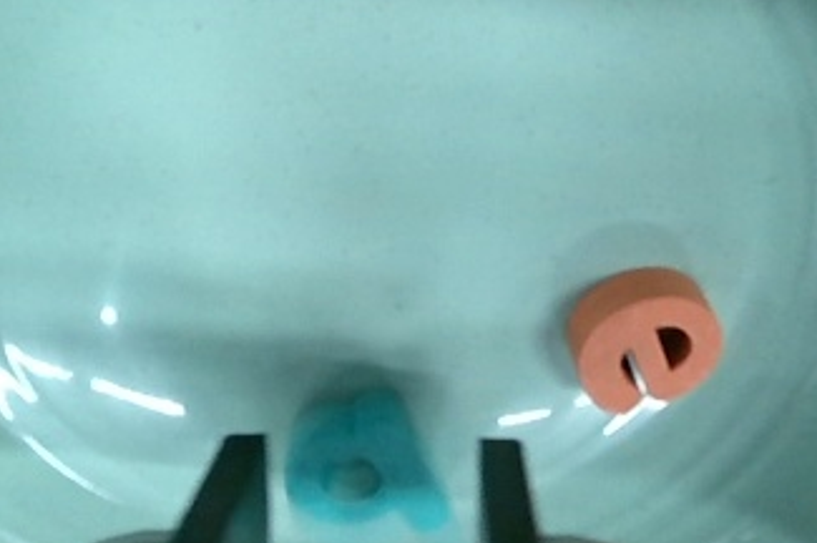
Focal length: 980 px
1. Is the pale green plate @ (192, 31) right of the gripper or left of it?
left
